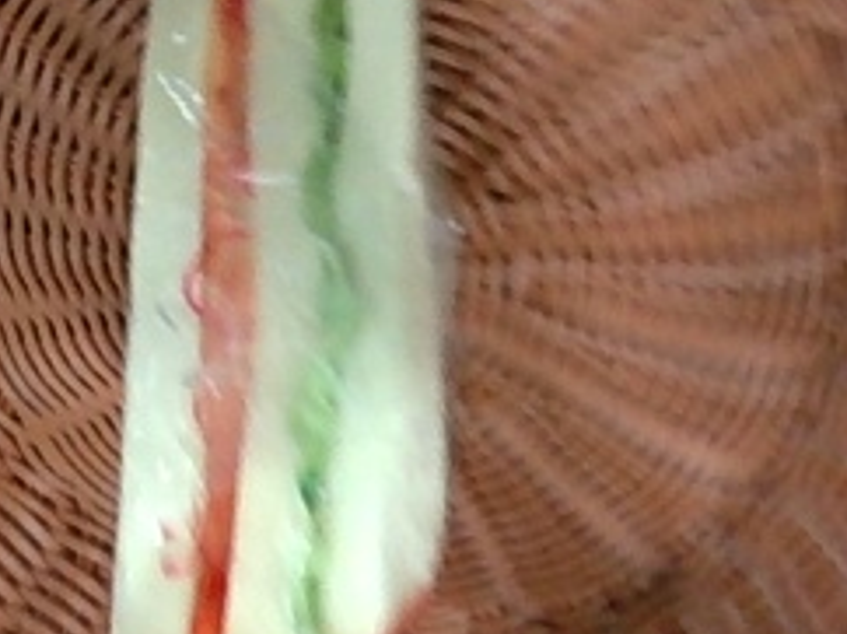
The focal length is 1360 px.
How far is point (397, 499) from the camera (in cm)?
21.8
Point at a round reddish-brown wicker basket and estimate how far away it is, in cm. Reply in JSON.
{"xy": [764, 103], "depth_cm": 27.9}
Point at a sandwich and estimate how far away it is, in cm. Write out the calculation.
Position in the image: (281, 366)
Endpoints: (132, 292), (439, 308)
Size in pixels = sqrt((439 - 132)**2 + (308 - 292)**2) = 307 px
True size ~ 5.1 cm
Distance = focal length * true size / size in pixels = 1360 * 5.1 / 307 = 22.6 cm
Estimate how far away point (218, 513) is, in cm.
21.4
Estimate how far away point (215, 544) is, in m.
0.21
